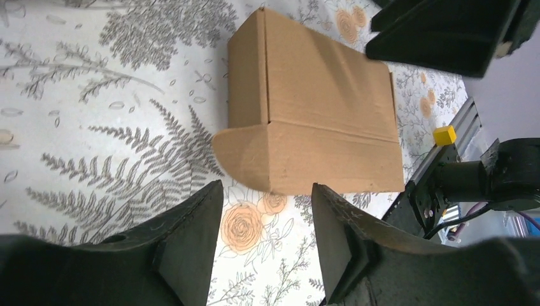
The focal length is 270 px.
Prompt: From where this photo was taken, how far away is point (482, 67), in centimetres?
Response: approx. 17.7 cm

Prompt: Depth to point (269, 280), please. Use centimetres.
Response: approx. 23.4 cm

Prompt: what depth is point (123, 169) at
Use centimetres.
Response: approx. 17.7 cm

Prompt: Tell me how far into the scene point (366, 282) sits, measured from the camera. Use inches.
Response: approx. 2.6 in

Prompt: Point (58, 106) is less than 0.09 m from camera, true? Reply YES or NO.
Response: NO

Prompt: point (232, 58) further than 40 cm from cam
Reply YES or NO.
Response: NO

